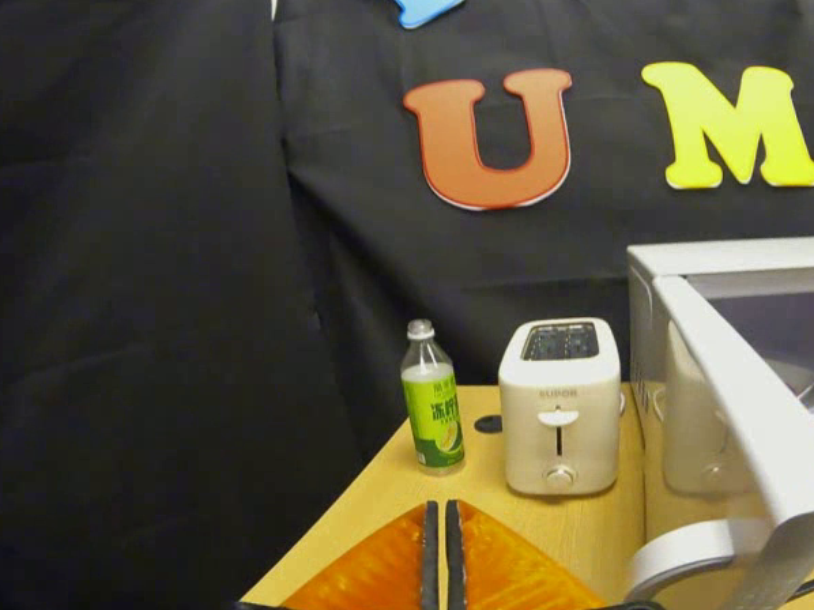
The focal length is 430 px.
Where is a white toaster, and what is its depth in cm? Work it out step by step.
Position in the image: (560, 377)
Opposite edges: (502, 409), (621, 404)
Span in pixels = sqrt((621 - 502)**2 + (409 - 404)**2) = 119 px
Actual span ~ 11.3 cm
Depth = focal length * actual span / span in pixels = 430 * 11.3 / 119 = 40.8 cm
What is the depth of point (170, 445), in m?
0.56
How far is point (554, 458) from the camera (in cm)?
39.7
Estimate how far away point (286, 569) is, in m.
0.31
